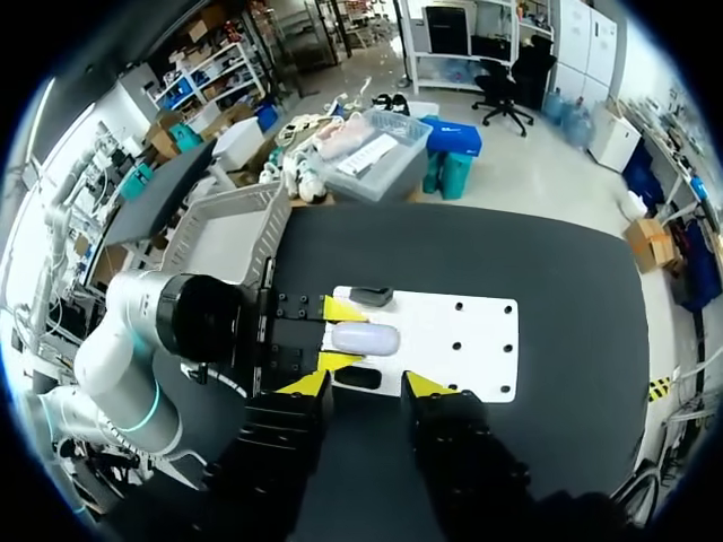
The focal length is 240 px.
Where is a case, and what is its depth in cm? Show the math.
Location: (364, 340)
Endpoints: (331, 336), (399, 342)
Span in the image = sqrt((399 - 331)**2 + (342 - 336)**2) = 68 px
Physical span ~ 4.8 cm
Distance from the camera = focal length * physical span / span in the image = 240 * 4.8 / 68 = 16.9 cm
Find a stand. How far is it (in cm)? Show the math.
Location: (372, 296)
Endpoints: (349, 296), (392, 296)
Span in the image = 392 - 349 = 43 px
Physical span ~ 6.4 cm
Distance from the camera = focal length * physical span / span in the image = 240 * 6.4 / 43 = 35.7 cm
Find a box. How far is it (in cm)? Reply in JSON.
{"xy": [232, 232], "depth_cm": 53.1}
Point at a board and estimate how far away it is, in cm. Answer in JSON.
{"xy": [475, 340], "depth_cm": 31.5}
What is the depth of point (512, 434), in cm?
24.9
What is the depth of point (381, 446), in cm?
28.5
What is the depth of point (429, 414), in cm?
7.4
